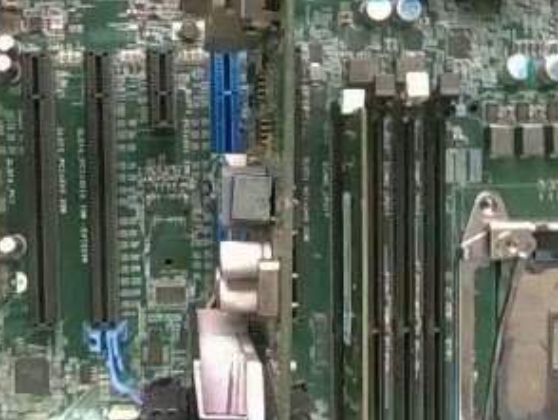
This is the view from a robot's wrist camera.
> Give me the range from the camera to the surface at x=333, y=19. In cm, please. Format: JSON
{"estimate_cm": 25.1}
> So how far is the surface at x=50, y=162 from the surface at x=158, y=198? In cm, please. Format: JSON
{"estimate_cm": 3.8}
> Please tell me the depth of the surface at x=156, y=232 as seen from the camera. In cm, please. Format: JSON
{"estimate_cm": 24.8}
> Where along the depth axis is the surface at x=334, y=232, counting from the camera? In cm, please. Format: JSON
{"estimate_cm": 25.4}
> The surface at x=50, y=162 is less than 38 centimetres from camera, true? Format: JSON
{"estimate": true}
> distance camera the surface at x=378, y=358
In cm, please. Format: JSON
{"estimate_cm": 25.9}
